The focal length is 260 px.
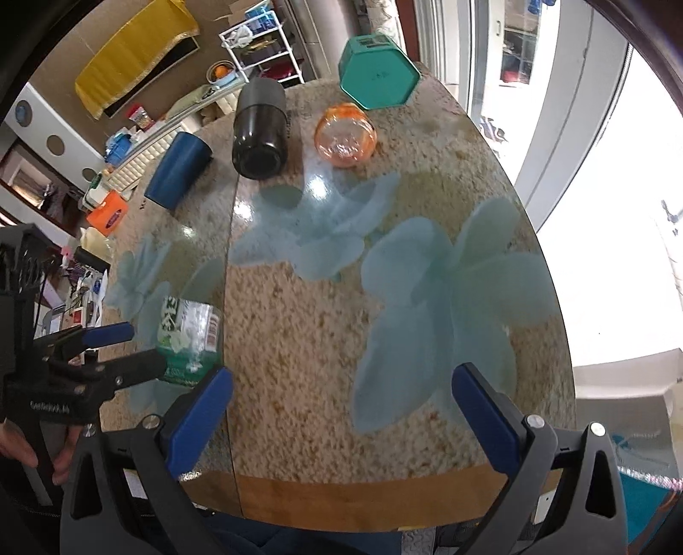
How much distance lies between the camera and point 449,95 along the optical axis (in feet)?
0.951

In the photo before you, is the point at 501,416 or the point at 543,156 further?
the point at 543,156

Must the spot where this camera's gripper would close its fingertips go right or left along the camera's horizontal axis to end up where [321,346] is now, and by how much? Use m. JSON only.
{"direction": "left", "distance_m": 0.020}

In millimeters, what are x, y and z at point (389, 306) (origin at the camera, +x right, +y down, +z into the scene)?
(38, 14, 216)

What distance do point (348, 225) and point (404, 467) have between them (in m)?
0.223

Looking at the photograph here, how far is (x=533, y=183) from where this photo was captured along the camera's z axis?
541mm

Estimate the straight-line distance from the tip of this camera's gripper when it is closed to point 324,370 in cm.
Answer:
8.9

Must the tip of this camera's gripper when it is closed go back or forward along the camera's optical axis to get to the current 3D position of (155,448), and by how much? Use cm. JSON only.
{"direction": "back", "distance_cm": 7.8}

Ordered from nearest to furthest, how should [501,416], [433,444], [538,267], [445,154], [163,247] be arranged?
[501,416], [433,444], [538,267], [445,154], [163,247]

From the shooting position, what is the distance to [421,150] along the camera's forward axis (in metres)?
0.262

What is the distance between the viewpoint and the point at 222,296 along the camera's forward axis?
0.852 feet

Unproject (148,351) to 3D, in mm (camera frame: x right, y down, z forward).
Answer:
(-123, 39, 128)

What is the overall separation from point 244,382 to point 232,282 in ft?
0.343

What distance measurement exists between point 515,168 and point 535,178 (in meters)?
0.596

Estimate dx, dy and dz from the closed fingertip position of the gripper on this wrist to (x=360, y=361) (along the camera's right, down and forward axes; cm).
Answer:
(1.3, 2.1, 7.8)

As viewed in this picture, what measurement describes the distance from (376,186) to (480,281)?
0.465 ft

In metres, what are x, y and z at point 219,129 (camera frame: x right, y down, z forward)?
(-0.237, -0.305, 0.391)

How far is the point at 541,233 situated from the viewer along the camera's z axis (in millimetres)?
589

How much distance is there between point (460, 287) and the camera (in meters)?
0.207

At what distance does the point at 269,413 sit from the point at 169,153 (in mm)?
385

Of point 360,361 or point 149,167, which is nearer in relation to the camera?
point 360,361

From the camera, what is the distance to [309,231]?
259 millimetres

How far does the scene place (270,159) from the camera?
263mm

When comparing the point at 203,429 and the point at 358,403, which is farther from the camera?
the point at 358,403

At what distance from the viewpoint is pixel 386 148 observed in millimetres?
274

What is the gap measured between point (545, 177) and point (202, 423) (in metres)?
0.774

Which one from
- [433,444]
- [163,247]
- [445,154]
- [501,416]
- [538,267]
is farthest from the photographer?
[163,247]
